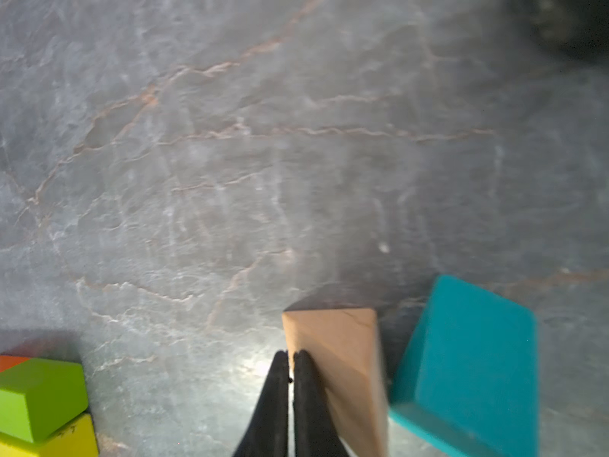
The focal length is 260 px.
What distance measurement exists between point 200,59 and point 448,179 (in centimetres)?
11.9

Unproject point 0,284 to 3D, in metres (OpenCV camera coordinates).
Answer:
(-0.251, 0.043, 0.195)

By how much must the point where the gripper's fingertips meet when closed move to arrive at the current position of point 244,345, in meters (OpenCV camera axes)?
(-0.024, 0.005, 0.030)

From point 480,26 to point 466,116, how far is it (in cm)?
2.7

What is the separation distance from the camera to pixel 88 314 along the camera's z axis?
162 mm

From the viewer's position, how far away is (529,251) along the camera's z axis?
0.089 meters

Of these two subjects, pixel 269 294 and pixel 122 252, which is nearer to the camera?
pixel 269 294

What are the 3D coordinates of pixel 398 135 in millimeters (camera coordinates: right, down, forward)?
(34, -32, 96)

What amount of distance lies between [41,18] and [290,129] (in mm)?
188

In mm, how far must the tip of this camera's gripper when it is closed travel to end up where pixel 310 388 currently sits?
23

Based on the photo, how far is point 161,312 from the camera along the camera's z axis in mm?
141

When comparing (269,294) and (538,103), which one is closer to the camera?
(538,103)

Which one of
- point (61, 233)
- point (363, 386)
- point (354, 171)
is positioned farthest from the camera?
point (61, 233)

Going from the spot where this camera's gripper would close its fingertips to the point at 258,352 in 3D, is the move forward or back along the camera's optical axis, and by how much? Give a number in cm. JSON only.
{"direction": "forward", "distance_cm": 2.8}

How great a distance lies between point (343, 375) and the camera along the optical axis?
8.4 centimetres

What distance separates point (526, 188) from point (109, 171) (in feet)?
0.645

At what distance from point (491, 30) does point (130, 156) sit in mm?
168

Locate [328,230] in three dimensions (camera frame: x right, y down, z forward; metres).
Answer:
(0.010, 0.001, 0.108)

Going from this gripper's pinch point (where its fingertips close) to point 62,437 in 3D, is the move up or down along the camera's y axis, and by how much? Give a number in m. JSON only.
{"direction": "down", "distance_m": 0.074}

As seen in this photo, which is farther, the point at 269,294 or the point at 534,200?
the point at 269,294

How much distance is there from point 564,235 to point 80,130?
0.772 ft

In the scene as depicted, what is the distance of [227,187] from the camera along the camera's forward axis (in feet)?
0.395

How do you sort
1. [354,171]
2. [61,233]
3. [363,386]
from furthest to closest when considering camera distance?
[61,233], [354,171], [363,386]

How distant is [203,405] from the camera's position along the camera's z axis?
138 mm

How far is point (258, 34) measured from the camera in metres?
0.108

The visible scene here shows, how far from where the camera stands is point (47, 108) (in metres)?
0.156

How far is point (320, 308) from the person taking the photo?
11.2cm
